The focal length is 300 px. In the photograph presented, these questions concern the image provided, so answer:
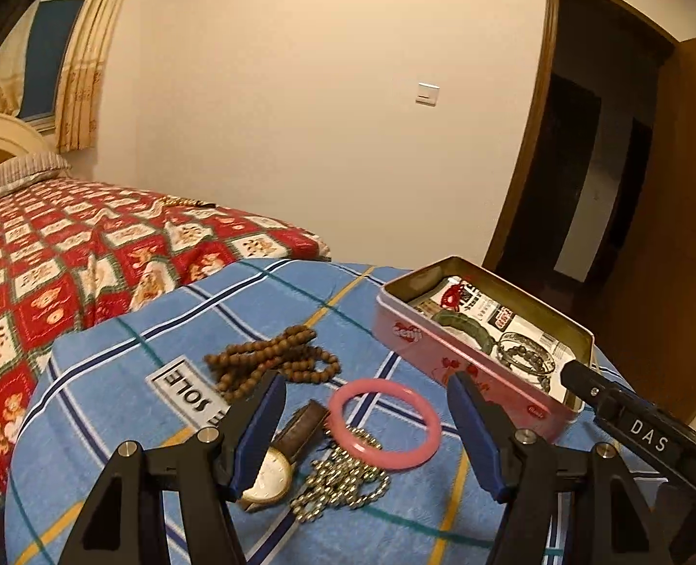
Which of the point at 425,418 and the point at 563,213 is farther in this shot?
the point at 563,213

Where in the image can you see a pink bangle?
(385, 423)

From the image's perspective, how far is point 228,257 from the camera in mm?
369

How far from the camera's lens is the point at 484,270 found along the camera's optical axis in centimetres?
32.0

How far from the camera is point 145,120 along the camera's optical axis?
1.48m

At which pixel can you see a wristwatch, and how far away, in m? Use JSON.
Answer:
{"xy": [278, 464], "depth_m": 0.132}

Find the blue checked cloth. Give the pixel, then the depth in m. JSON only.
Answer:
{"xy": [119, 400], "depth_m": 0.133}

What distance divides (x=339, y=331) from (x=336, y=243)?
121.0cm

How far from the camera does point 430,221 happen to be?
1.26m

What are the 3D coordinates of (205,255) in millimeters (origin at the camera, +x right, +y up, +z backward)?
(-185, 37, -356)

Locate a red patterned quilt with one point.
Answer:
(46, 265)

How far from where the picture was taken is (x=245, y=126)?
1.33 metres

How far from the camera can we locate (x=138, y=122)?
1497 millimetres

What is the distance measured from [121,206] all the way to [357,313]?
23.37 inches

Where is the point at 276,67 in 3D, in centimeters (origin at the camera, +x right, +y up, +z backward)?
(-36.5, 106.3, -115.7)

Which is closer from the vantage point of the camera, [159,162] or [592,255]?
[159,162]

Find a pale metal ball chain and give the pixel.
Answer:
[338,477]

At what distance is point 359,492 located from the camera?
5.25 inches

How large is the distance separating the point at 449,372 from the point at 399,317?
0.195 feet

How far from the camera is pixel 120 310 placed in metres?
0.23

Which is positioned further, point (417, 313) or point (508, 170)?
point (508, 170)

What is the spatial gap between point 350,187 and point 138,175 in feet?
5.31
